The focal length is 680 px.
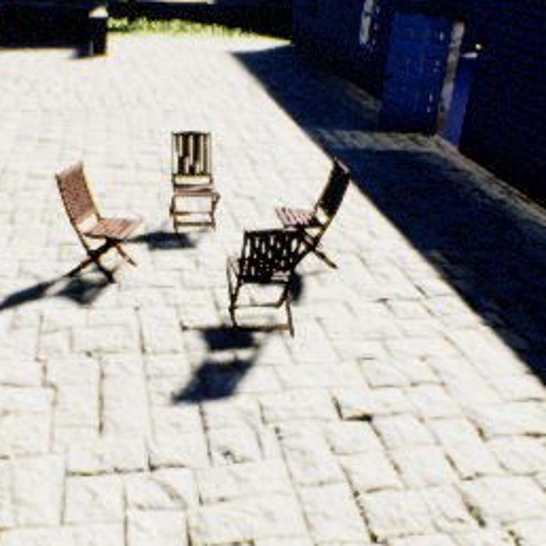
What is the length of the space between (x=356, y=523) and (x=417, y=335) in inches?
103

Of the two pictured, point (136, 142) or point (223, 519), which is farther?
point (136, 142)

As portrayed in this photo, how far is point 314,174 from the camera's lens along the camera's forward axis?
36.0ft

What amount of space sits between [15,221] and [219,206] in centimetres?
267

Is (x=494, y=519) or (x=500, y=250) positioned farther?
(x=500, y=250)

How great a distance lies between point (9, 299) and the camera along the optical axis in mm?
6715

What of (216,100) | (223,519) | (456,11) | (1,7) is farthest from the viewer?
(1,7)

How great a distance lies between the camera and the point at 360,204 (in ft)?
32.4

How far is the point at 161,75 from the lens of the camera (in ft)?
57.3

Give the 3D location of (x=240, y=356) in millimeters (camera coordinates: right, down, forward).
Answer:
(-303, 755, 6107)

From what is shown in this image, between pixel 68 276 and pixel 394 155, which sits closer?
pixel 68 276

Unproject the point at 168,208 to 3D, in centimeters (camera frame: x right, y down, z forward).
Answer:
(-144, -88, 921)

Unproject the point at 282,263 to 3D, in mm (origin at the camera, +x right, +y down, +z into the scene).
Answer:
(86, -94, 6654)

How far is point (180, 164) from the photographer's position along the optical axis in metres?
8.60

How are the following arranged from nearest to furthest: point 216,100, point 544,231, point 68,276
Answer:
point 68,276 < point 544,231 < point 216,100

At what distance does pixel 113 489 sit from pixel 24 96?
39.2ft

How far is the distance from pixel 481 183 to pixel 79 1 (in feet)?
68.2

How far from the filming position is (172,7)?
2716cm

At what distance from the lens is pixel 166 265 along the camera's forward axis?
7647mm

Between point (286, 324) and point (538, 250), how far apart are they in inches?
160

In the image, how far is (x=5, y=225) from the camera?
8.32 metres

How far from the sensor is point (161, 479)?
467 centimetres

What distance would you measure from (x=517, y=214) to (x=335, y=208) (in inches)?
146
